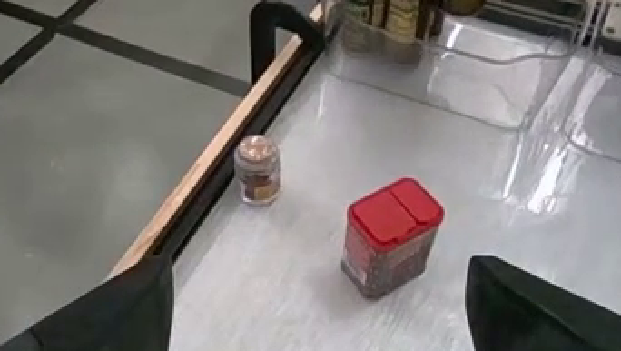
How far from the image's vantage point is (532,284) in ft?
0.302

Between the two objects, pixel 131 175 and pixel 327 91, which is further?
pixel 131 175

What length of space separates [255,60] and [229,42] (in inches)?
54.71

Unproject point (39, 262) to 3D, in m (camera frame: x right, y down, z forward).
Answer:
(-0.710, 0.228, 1.489)

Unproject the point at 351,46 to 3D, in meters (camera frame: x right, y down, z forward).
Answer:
(0.045, -0.147, 0.677)

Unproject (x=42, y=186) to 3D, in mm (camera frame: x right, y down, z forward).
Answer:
(-774, 32, 1649)

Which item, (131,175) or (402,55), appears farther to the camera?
(131,175)

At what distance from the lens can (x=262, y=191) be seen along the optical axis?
0.540 m

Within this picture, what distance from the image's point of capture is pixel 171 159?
172.4 centimetres

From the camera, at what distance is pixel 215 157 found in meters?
0.570

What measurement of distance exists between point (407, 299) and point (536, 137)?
234 mm

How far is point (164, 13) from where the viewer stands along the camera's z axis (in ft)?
7.200

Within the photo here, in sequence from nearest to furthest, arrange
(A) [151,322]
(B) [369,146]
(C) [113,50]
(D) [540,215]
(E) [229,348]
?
(A) [151,322] → (E) [229,348] → (D) [540,215] → (B) [369,146] → (C) [113,50]

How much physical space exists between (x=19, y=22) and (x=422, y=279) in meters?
2.135

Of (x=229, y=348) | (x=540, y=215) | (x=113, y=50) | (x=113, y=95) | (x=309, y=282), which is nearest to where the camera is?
(x=229, y=348)

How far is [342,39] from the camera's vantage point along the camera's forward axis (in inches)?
26.79

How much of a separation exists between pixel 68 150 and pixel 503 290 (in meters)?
1.817

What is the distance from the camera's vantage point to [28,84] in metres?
1.922

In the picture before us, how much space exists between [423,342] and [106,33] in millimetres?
1951

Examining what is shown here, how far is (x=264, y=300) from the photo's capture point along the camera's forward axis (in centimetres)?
48.9

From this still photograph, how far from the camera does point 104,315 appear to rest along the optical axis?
76 mm

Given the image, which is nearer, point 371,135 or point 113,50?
point 371,135

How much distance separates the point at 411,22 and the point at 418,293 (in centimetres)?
28.8
